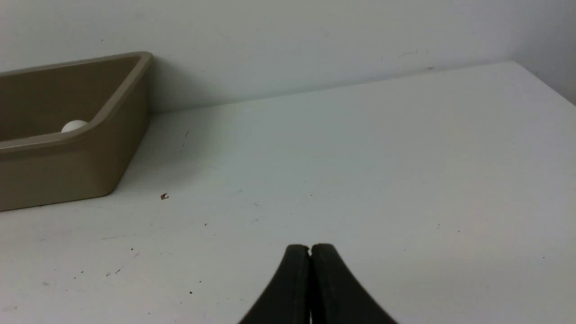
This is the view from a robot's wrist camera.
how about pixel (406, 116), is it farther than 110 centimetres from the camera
Nope.
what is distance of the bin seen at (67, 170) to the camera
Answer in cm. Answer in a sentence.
The distance between the lens and the bin seen at (67, 170) is 40.1 centimetres.
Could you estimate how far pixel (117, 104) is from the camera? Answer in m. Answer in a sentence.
Pixel (117, 104) is at a depth of 0.413 metres.
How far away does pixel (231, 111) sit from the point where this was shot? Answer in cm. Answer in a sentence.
Along the camera's viewing axis, pixel (231, 111) is 56.7 centimetres out.
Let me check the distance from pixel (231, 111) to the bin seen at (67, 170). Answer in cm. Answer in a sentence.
A straight line from pixel (231, 111) to the bin seen at (67, 170) would be 22.8 centimetres long.
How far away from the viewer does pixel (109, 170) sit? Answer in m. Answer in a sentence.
The distance from the camera to pixel (109, 170) is 0.429 metres.
